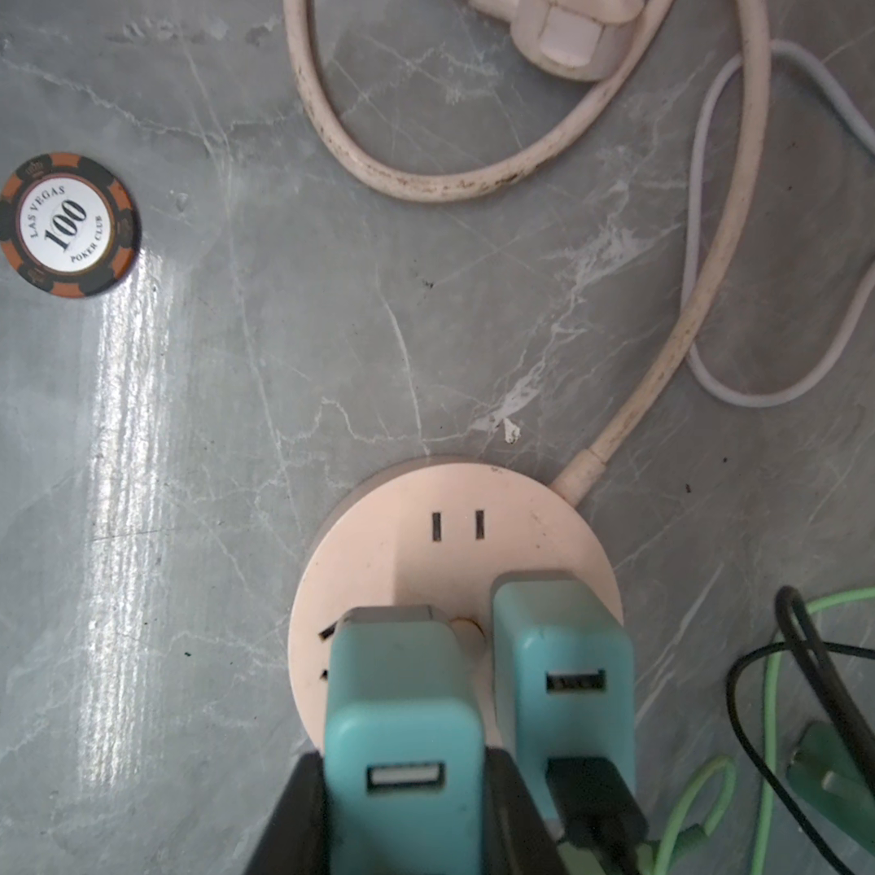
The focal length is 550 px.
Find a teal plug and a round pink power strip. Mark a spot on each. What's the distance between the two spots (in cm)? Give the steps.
Teal plug: pixel (403, 711), depth ≈ 8.5 cm
Round pink power strip: pixel (407, 536), depth ≈ 15.6 cm
Gap across the image ≈ 1.7 cm
Depth gap = 15.6 − 8.5 = 7.1 cm
Straight-line distance = √(gap across the image² + depth gap²) = √(1.7² + 7.1²) = 7.3 cm
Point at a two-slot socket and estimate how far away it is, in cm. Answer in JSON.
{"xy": [460, 524], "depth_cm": 15.7}
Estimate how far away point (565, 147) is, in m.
0.18
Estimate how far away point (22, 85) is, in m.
0.16
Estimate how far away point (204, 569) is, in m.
0.18
